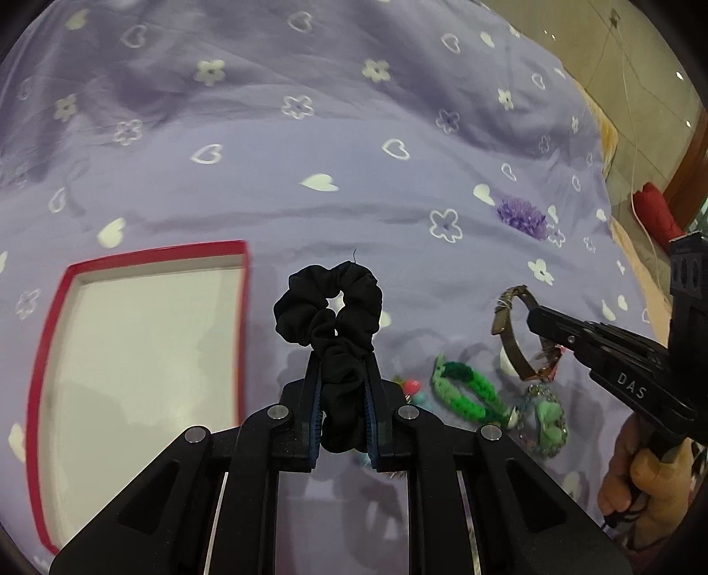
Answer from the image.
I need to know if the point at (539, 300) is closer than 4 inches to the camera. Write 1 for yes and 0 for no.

0

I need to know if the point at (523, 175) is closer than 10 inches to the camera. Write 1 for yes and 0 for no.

0

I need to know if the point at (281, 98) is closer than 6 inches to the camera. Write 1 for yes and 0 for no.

0

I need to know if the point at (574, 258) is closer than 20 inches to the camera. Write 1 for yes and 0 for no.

1

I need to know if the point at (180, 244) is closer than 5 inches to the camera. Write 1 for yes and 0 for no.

0

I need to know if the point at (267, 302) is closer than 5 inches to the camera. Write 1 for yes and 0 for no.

0

